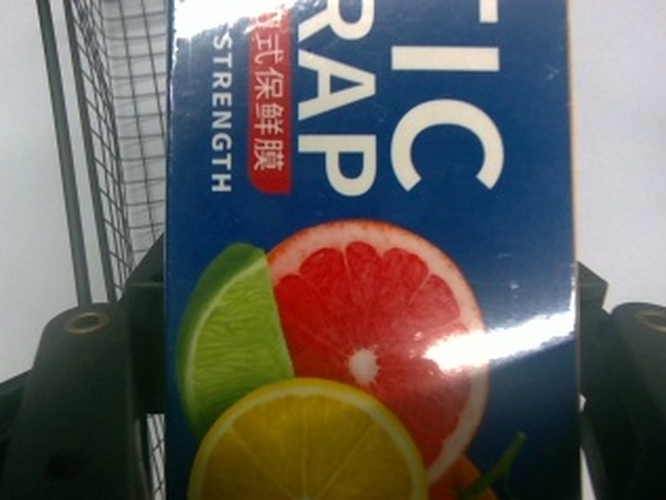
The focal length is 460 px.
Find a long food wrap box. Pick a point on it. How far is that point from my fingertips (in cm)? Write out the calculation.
Where the fingertips would meet: at (333, 232), depth ≈ 10.8 cm
Long food wrap box: at (370, 265), depth ≈ 6.8 cm
Forward = object depth - fingertip depth = 6.8 - 10.8 = -4.0 cm
Right of the fingertips ≈ 0.4 cm
Down from the fingertips ≈ 0.7 cm
Straight-line distance = √(forward² + right² + down²) = √((-4.0)² + 0.4² + 0.7²) = 4.1 cm
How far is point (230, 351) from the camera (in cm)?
6.7
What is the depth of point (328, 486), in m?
0.065
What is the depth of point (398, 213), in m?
0.069
